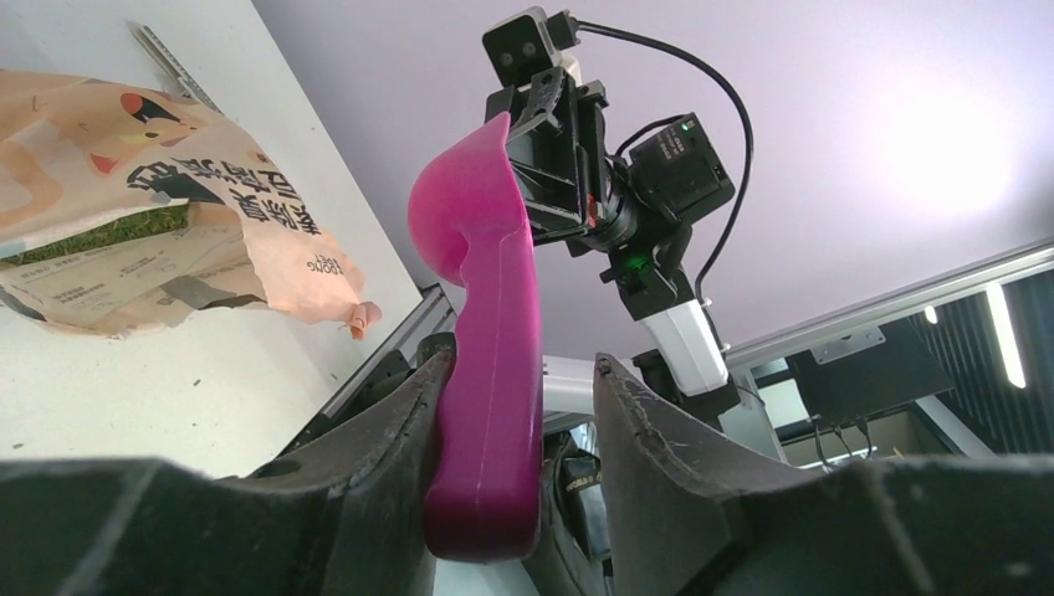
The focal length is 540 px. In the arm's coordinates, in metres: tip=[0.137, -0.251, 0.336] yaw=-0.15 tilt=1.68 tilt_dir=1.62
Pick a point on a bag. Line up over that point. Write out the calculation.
Bag: pixel (118, 152)
Going straight down, the gripper lands: left of the image
Offset right in the image: about -0.102 m, after correcting for the viewing angle (in raw pixels, the point is right of the landing spot)
Offset up in the image: about 0.193 m
Image right, in the arm's axes = (cos(yaw), sin(yaw)) = (cos(-0.15), sin(-0.15)) = (0.989, -0.149)
Image up, in the arm's axes = (-sin(yaw), cos(yaw)) = (0.149, 0.989)
Move = offset right * image right + offset up * image up = -0.102 * (0.989, -0.149) + 0.193 * (0.149, 0.989) = (-0.072, 0.206) m
New position = tip + move = (0.137, -0.251) + (-0.072, 0.206) = (0.065, -0.045) m
Length of the move = sqrt((-0.072)^2 + 0.206^2) = 0.218 m
Lined up before moving (within 0.02 m)? 0.218 >= 0.02, so no
